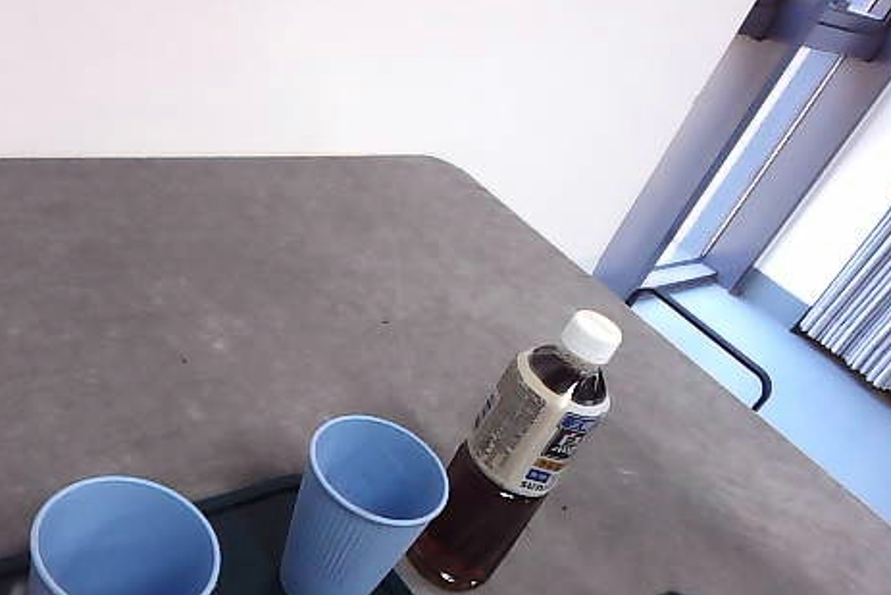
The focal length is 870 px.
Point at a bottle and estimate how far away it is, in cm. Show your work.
Pixel: (547, 403)
Edges: (477, 420), (557, 477)
Size in pixels = sqrt((557 - 477)^2 + (477 - 420)^2) = 98 px
Physical size: about 5.9 cm
Distance = focal length * physical size / size in pixels = 870 * 5.9 / 98 = 52.4 cm
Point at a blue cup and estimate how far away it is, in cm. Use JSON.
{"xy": [124, 551], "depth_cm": 43.5}
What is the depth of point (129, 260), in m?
0.754
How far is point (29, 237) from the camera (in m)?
0.725
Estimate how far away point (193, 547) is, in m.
0.417
